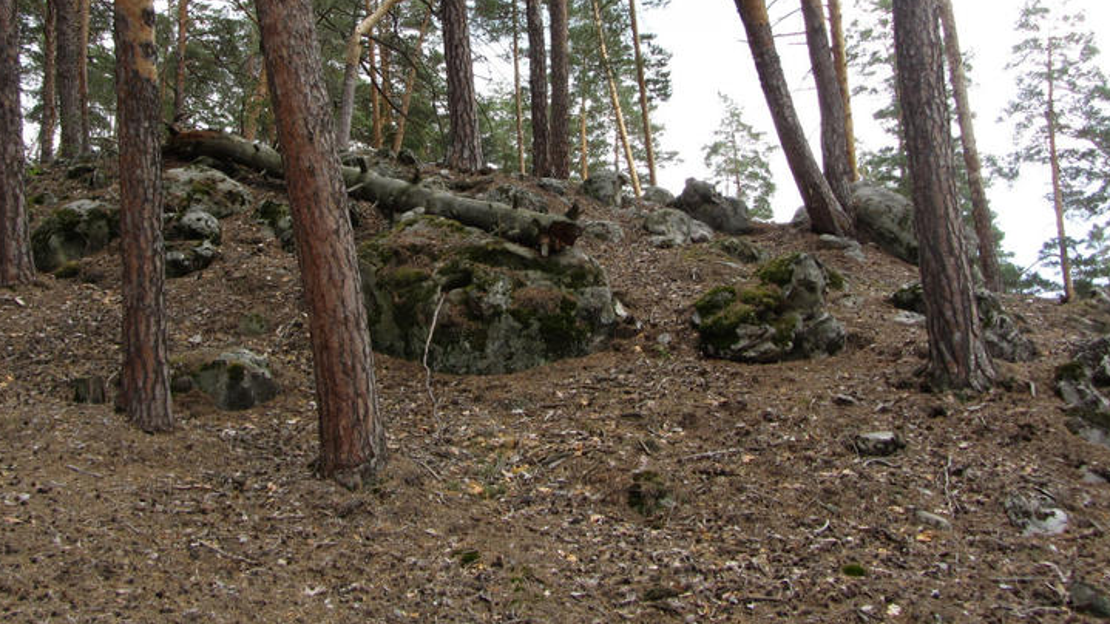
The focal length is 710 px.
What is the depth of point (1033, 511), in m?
3.457
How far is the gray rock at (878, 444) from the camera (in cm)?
411.7
